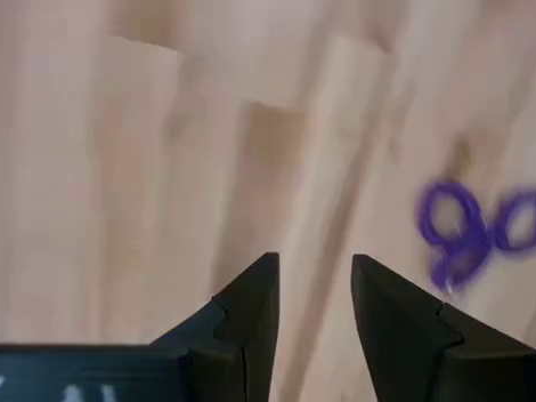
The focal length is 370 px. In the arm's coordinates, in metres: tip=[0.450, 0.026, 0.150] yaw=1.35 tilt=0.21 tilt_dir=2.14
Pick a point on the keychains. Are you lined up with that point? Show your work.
Keychains: pixel (480, 228)
Spot straight below the gripper: (275, 196)
Error right in the picture ≈ 0.151 m
Error up in the picture ≈ -0.029 m
Picture right, in the arm's axes = (cos(yaw), sin(yaw)) = (cos(1.35), sin(1.35)) = (0.219, 0.976)
Picture up, in the arm's axes = (-sin(yaw), cos(yaw)) = (-0.976, 0.219)
Move = error right × picture right + error up × picture up = 0.151 × (0.219, 0.976) + (-0.029) × (-0.976, 0.219) = (0.061, 0.141) m
Target = tip + move = (0.450, 0.026) + (0.061, 0.141) = (0.511, 0.167) m
Length of the move = √(0.061² + 0.141²) = 0.154 m
Lined up (within 0.02 m)? 0.154 ≥ 0.02, so no
